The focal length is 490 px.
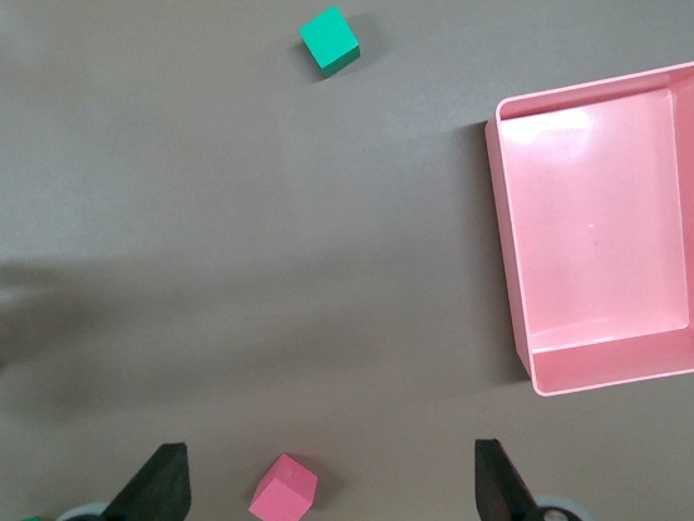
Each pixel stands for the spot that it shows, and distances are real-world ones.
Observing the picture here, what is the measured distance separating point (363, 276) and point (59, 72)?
1.465 ft

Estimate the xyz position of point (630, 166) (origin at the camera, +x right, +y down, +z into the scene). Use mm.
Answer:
(342, -114, 572)

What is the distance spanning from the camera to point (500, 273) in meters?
0.604

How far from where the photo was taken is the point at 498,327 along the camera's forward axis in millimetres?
615

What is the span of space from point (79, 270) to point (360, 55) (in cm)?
44.9

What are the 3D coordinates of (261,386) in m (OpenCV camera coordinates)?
(-0.114, 0.168, 0.652)

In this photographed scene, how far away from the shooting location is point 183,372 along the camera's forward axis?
0.656m

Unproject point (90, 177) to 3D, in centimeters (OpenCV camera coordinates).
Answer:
(-32.2, -10.4, 62.1)

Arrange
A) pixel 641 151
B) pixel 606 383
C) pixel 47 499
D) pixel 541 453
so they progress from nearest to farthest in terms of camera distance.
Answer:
pixel 606 383 < pixel 641 151 < pixel 541 453 < pixel 47 499

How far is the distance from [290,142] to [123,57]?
0.224 metres

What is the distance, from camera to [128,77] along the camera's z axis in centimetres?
59.8

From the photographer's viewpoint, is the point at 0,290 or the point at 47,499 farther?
the point at 47,499

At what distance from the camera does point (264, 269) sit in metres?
0.625

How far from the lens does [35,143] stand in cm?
61.8

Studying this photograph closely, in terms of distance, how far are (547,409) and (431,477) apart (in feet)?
0.601

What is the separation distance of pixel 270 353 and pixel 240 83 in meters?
0.340

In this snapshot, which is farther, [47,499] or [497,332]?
[47,499]

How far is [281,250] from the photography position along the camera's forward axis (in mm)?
620

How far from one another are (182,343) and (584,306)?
0.524 m

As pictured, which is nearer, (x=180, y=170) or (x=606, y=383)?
(x=606, y=383)

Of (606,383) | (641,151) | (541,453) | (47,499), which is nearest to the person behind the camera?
(606,383)

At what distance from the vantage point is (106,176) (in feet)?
2.032

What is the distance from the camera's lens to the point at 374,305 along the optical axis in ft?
2.043
